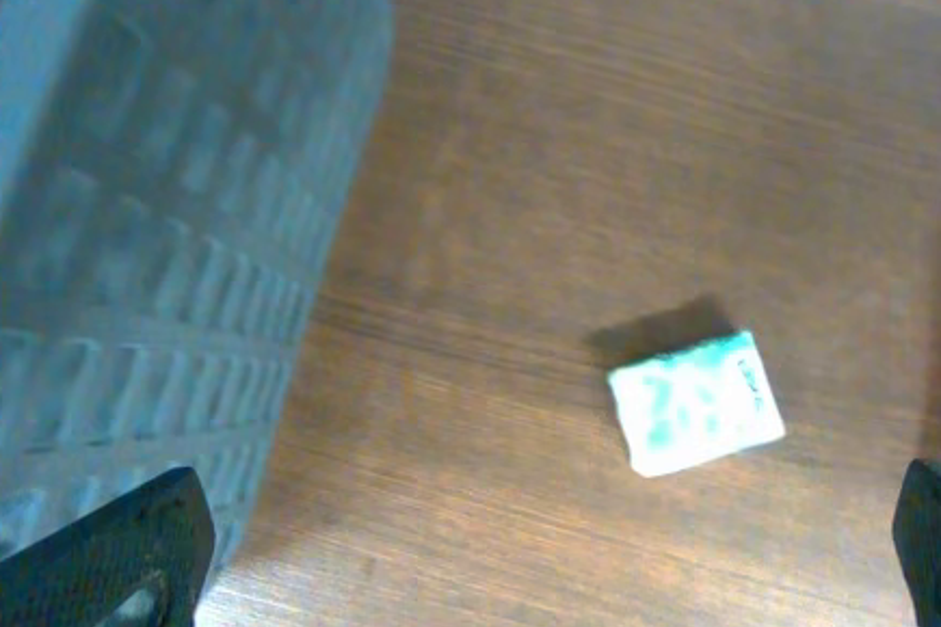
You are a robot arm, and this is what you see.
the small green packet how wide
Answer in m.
0.053
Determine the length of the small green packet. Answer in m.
0.075
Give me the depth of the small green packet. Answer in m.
0.344
